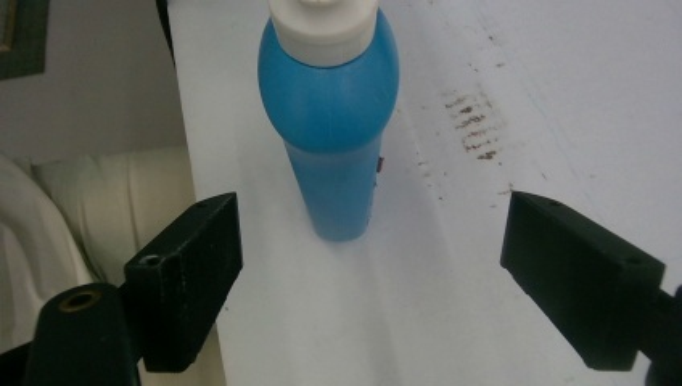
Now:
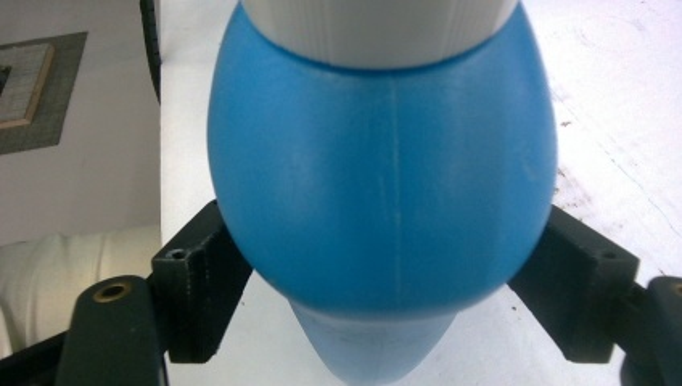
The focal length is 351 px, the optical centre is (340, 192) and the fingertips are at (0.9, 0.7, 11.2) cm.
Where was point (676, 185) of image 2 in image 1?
[569, 115]
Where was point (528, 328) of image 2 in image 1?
[449, 210]
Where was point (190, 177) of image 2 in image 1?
[206, 105]
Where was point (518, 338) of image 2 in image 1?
[441, 215]
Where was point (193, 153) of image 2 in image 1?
[208, 85]
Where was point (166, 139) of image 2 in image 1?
[182, 74]
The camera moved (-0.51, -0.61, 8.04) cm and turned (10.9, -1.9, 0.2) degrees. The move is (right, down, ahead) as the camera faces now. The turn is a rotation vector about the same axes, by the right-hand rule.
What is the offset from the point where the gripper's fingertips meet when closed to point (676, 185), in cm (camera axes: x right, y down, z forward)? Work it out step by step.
In image 1: (569, 115)
Lens distortion: small
With the camera's turn undone = (569, 115) rotated by (-10.9, 1.9, -0.2) degrees = (580, 181)
Parallax in x = 580 - 676 = -96 px
Pixels from centre = 580 - 340 = 240 px
Depth = (focal length * move right - pixels from centre * move ahead) / parallax = (351 * (-0.51) - 240 * 8.04) / (-96) = (-179.01 - 1929.6) / (-96) = -2108.61 / (-96) = 22.0 cm
Right of the camera: about 21.3 cm
Down from the camera: about -0.4 cm
From the fingertips = (right, down, depth) - fingertips = (21.3, -0.4, 22.0) - (0.9, 0.7, 11.2) = (20.4, -1.1, 10.8) cm
If I closed now, would that point be between the fingertips? no
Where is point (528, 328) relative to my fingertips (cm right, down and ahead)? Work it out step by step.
In image 1: (449, 210)
Lens distortion: small
With the camera's turn undone = (449, 210) rotated by (-10.9, 1.9, -0.2) degrees = (465, 279)
Parallax in x = 465 - 528 = -63 px
Pixels from centre = 465 - 340 = 125 px
Depth = (focal length * move right - pixels from centre * move ahead) / parallax = (351 * (-0.51) - 125 * 8.04) / (-63) = (-179.01 - 1005) / (-63) = -1184.01 / (-63) = 18.8 cm
Right of the camera = (x - centre x) * depth / focal length = (528 - 340) * 18.8 / 351 = 10.1 cm
Down from the camera = (y - centre y) * depth / focal length = (328 - 192) * 18.8 / 351 = 7.3 cm
From the fingertips = (right, down, depth) - fingertips = (10.1, 7.3, 18.8) - (0.9, 0.7, 11.2) = (9.2, 6.6, 7.6) cm
If I closed now, would that point be between the fingertips? no
